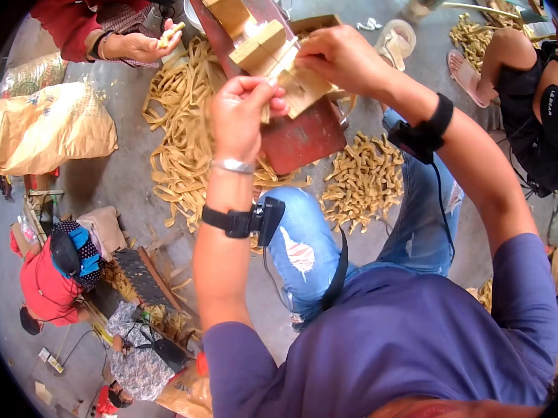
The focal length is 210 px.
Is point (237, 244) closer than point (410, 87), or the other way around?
point (410, 87)

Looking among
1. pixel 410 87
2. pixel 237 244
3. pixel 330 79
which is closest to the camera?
pixel 410 87

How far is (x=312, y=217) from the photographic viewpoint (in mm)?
347

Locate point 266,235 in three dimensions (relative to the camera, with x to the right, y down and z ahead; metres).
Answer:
(-0.018, 0.037, 0.302)

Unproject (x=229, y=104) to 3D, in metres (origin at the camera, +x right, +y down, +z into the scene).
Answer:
(-0.061, -0.123, 0.228)

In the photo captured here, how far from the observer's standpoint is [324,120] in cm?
28.3

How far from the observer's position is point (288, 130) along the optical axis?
296 millimetres

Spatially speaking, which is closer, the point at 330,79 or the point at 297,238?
the point at 330,79

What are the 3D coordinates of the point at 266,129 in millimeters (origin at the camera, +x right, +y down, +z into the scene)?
(-19, -115, 298)

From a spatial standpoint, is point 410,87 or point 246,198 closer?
point 410,87

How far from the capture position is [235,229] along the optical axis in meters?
0.263

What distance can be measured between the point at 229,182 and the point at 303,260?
0.605 feet

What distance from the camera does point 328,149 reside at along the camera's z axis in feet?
0.979

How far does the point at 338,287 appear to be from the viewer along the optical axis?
1.303 feet

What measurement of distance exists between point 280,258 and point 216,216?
15.3cm

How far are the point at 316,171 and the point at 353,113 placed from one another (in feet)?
0.811

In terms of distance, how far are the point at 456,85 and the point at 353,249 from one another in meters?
0.856

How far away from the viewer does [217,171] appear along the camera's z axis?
24.3 centimetres

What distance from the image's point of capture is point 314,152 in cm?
30.4

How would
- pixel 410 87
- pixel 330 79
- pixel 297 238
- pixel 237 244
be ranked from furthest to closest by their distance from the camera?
1. pixel 297 238
2. pixel 237 244
3. pixel 330 79
4. pixel 410 87

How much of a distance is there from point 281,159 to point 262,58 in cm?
15.3

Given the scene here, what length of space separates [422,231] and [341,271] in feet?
0.605

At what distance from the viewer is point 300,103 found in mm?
269
